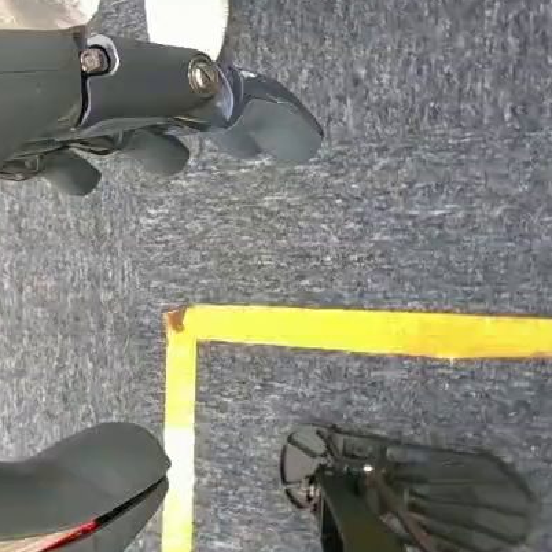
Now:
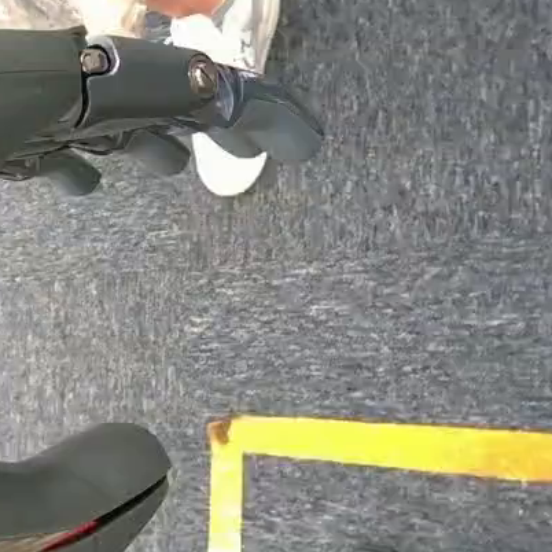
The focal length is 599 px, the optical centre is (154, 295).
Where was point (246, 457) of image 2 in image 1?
[200, 344]
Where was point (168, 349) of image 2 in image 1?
[124, 241]
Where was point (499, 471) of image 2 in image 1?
[431, 351]
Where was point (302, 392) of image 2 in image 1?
[254, 281]
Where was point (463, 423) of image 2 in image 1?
[402, 308]
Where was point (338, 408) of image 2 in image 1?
[287, 296]
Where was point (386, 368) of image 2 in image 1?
[333, 257]
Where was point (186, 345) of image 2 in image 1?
[141, 237]
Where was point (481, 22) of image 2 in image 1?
out of view
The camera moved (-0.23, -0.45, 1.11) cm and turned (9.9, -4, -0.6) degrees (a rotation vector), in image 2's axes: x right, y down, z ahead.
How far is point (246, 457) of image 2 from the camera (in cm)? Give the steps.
In image 1: (200, 344)
Lens distortion: small
Corrected for the turn = (200, 344) rotated by (-9.9, 4, 0.6) degrees = (243, 452)
Shift in y = 452 − 457 = -5 px, too small to triangulate
Estimated depth ≈ 84.7 cm
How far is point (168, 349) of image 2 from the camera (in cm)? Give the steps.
In image 1: (124, 241)
Lens distortion: small
Corrected for the turn = (124, 241) rotated by (-9.9, 4, 0.6) degrees = (166, 345)
Shift in y = 345 − 349 = -4 px, too small to triangulate
Estimated depth ≈ 95.5 cm
